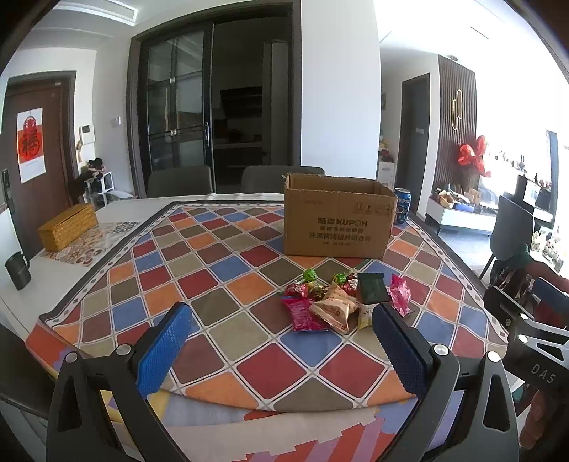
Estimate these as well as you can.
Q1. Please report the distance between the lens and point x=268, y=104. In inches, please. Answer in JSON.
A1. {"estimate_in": 60.8}

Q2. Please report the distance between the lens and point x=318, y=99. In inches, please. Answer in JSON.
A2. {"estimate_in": 51.0}

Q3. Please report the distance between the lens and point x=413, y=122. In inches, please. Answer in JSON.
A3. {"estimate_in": 101.5}

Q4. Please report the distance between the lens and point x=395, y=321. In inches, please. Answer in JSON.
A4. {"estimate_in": 3.3}

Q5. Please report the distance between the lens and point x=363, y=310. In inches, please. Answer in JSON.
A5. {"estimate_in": 11.9}

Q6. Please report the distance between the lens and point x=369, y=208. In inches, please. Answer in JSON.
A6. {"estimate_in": 15.8}

